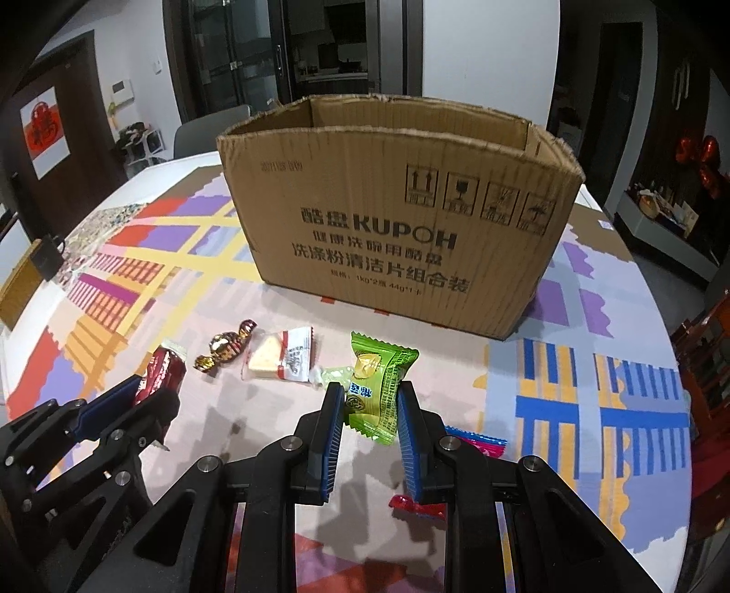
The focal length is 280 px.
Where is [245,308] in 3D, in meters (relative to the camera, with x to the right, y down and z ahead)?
(-0.117, -0.006, 0.248)

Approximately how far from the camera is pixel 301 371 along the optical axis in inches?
7.82

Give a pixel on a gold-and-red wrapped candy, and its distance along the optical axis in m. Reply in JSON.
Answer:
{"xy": [226, 349], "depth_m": 0.205}

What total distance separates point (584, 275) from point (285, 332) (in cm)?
33.6

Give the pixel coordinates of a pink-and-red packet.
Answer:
(477, 445)

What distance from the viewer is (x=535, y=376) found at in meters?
0.194

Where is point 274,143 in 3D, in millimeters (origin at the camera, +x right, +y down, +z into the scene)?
(-57, -102, 140)

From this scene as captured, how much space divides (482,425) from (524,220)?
136 millimetres

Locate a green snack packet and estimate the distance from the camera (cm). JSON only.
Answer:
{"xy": [376, 386], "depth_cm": 10.7}

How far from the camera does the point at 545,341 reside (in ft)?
0.701

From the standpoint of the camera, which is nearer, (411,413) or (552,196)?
(411,413)

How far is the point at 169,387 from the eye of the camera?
11.7cm

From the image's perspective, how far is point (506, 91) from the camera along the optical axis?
830 millimetres

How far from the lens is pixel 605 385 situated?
0.589 feet

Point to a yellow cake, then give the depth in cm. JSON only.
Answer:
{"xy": [283, 358], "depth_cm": 20.3}

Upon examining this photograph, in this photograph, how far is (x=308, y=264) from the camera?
219mm

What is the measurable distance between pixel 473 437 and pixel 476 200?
135mm

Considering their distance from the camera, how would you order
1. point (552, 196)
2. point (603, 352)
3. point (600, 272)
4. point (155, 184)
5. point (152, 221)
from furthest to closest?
point (155, 184), point (152, 221), point (600, 272), point (603, 352), point (552, 196)

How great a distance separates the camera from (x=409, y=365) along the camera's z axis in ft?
0.362

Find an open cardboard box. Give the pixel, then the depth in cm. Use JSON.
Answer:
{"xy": [402, 237], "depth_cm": 16.8}

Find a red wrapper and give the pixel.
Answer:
(418, 507)

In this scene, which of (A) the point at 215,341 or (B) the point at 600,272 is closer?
(A) the point at 215,341

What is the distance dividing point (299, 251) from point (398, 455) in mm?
164
